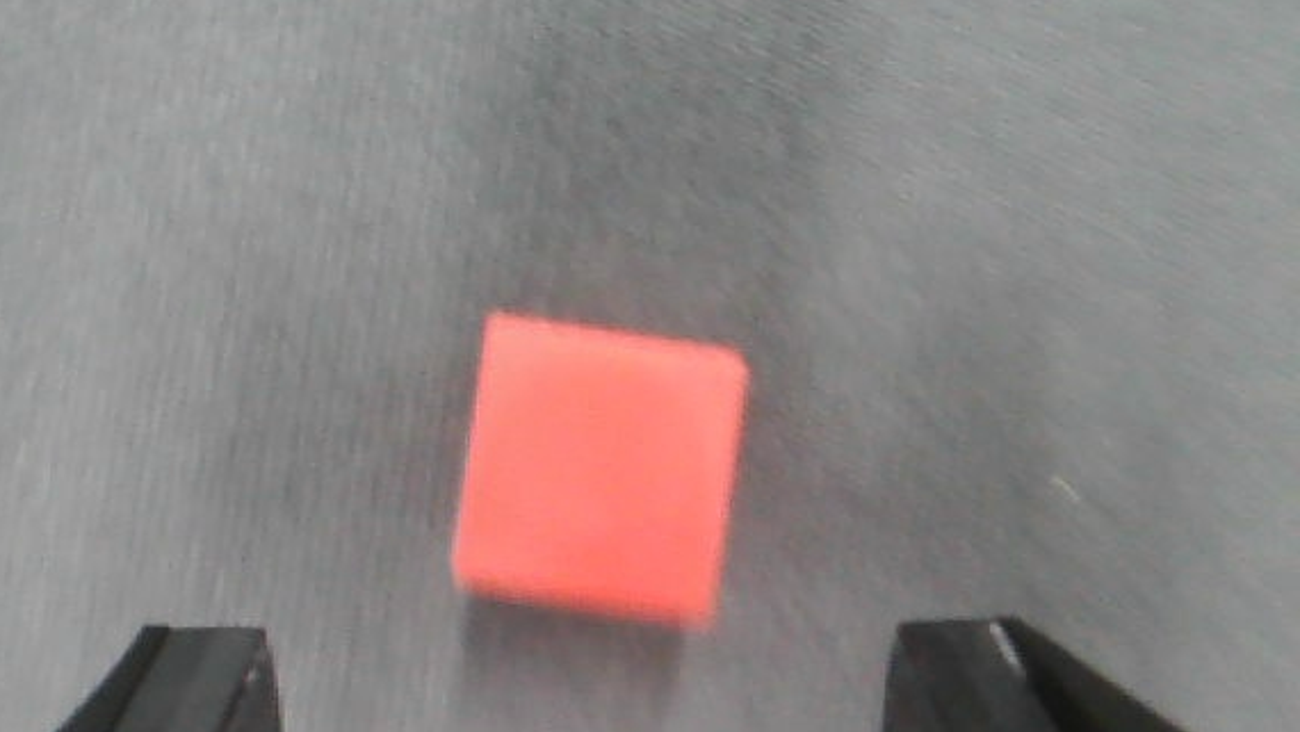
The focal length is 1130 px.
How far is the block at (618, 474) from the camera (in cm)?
14.6
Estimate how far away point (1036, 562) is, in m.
0.175
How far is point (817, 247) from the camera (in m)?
0.178
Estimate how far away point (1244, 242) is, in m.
0.177
